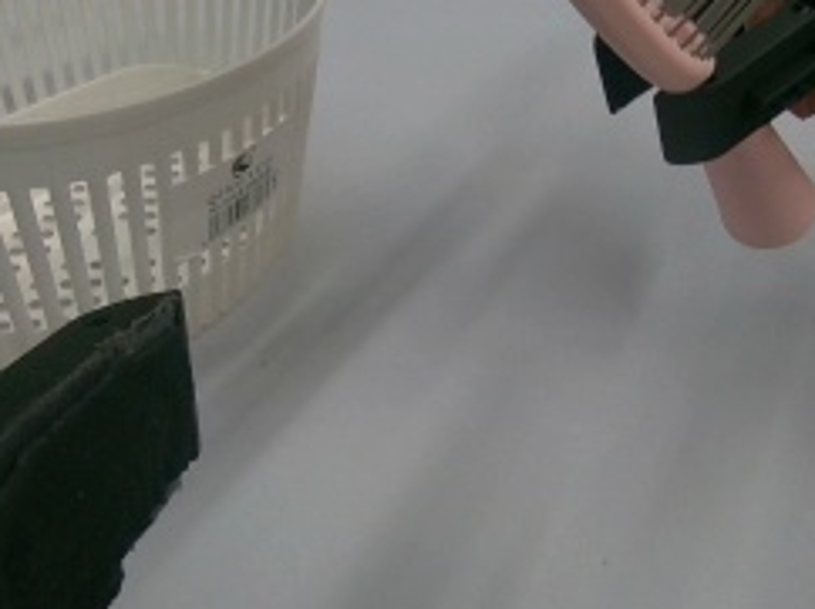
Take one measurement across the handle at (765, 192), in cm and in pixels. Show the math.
Physical size: about 2.6 cm
Edge pixels: (725, 220), (800, 169)
Size in the image = sqrt((800 - 725)^2 + (220 - 169)^2) = 91 px
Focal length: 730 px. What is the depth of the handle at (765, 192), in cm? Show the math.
Depth = focal length * physical size / size in the image = 730 * 2.6 / 91 = 20.9 cm
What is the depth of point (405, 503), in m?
0.223
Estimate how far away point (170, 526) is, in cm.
20.3
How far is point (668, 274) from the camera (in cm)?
33.1
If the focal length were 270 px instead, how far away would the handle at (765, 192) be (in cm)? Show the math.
Depth = focal length * physical size / size in the image = 270 * 2.6 / 91 = 7.7 cm
